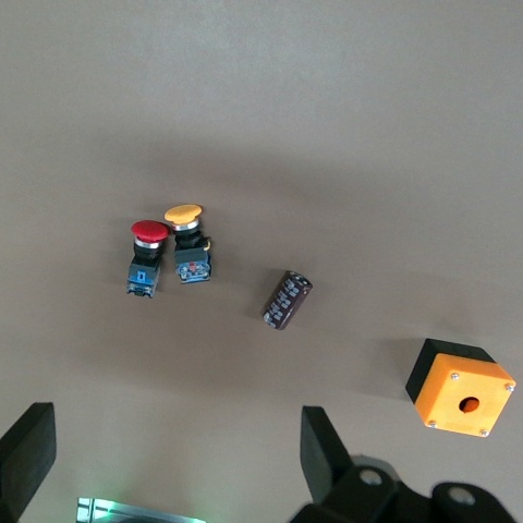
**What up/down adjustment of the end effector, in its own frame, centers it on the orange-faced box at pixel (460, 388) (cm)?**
10.5 cm down.

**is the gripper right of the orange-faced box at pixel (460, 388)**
No.

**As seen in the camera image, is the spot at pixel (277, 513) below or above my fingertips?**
Below.

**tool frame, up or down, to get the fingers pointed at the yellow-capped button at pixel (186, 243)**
Up.

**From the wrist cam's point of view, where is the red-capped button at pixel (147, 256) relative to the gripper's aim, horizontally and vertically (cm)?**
5.2 cm left, 3.4 cm up.

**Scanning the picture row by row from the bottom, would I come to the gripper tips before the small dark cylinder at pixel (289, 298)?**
Yes.

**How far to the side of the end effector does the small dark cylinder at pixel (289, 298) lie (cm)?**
9.9 cm right.

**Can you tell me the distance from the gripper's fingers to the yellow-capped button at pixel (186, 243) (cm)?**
About 28.9 cm.

